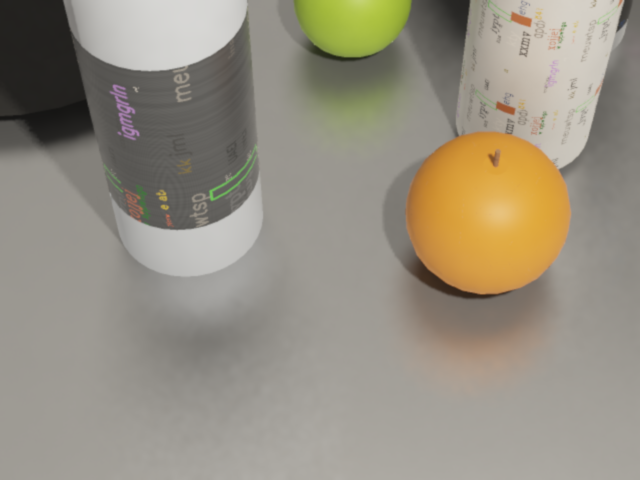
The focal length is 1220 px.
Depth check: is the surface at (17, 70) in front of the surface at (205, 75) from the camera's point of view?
no
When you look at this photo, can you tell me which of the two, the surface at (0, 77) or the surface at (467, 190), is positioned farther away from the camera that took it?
surface at (0, 77)
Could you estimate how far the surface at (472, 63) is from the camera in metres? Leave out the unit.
0.613
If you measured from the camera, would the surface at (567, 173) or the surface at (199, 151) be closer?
surface at (199, 151)
